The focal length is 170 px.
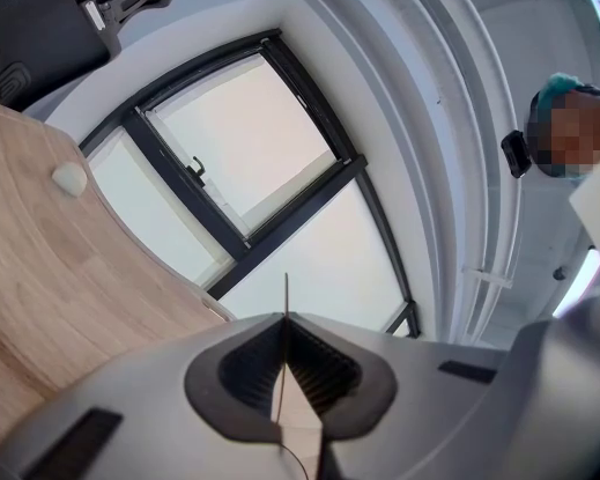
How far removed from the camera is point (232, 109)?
25.41 inches

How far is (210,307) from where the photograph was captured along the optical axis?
1.456 feet

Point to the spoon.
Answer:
(286, 302)

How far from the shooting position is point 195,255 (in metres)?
0.719

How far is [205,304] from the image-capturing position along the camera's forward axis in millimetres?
423

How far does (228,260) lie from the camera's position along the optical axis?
2.568 ft

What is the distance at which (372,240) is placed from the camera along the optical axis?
125.3 cm

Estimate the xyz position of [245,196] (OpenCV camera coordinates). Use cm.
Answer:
(-25.5, -20.8, 78.1)

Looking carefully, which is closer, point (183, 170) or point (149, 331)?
point (149, 331)

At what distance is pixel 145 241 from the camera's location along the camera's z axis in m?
0.593

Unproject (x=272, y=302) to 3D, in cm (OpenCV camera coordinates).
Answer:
(-15.7, 36.8, 98.6)

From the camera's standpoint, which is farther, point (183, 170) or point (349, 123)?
point (349, 123)

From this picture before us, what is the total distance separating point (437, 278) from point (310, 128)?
1.504 metres

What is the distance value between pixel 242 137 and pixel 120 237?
663 mm

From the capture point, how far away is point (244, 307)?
913 millimetres

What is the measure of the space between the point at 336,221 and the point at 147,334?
1.016 meters

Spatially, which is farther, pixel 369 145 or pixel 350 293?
pixel 350 293

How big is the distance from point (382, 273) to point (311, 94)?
1.374m
